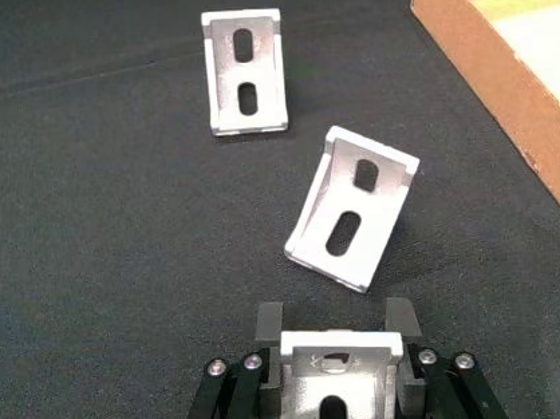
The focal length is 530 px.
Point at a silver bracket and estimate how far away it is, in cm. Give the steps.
Pixel: (235, 95)
Endpoints: (239, 11), (249, 131)
Apparent span = √((249 − 239)² + (131 − 11)²) = 120 px
Physical span ≈ 5.4 cm
Distance from the camera = focal length × physical span / apparent span = 530 × 5.4 / 120 = 23.9 cm
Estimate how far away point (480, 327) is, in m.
0.20
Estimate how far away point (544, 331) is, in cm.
19.6
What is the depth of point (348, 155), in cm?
20.2
